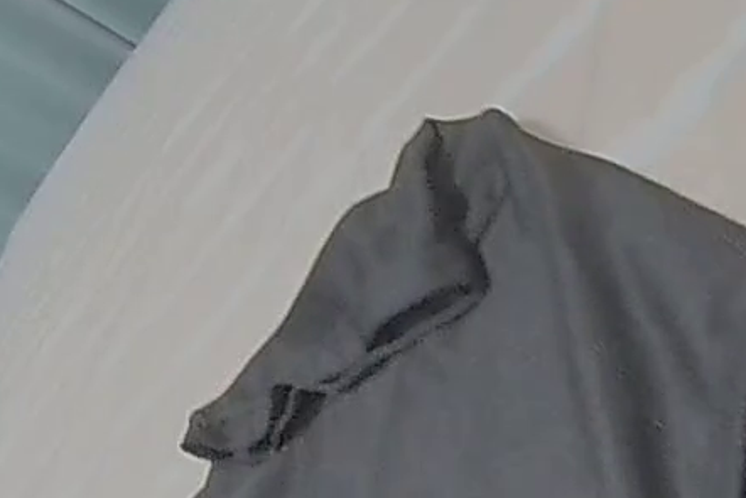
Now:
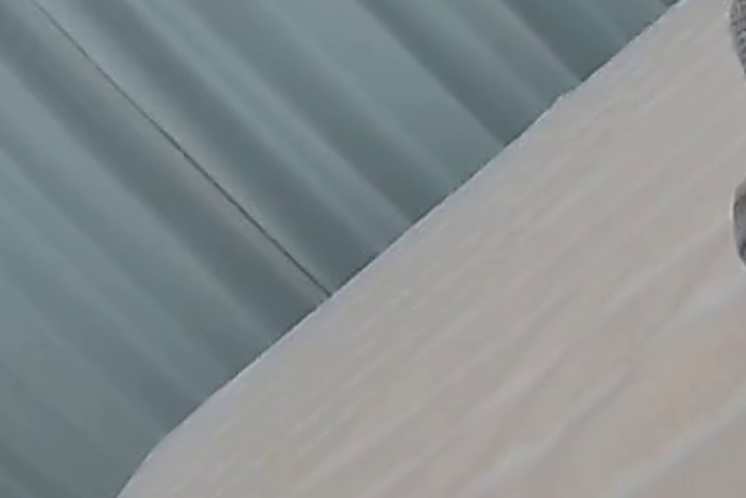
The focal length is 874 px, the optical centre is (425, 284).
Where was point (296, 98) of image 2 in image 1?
out of view
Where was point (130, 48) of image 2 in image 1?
out of view
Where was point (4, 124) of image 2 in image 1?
out of view
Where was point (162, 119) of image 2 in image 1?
out of view
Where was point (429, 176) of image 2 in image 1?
out of view
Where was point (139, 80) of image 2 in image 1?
out of view
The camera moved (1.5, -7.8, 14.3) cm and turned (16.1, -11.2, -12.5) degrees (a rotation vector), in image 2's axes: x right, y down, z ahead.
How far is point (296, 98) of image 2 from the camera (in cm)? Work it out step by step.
Same point in image 1: out of view, so can't triangulate
Depth ≈ 150.5 cm
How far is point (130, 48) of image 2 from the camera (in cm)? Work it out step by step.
Same point in image 1: out of view, so can't triangulate
Depth ≈ 151.1 cm
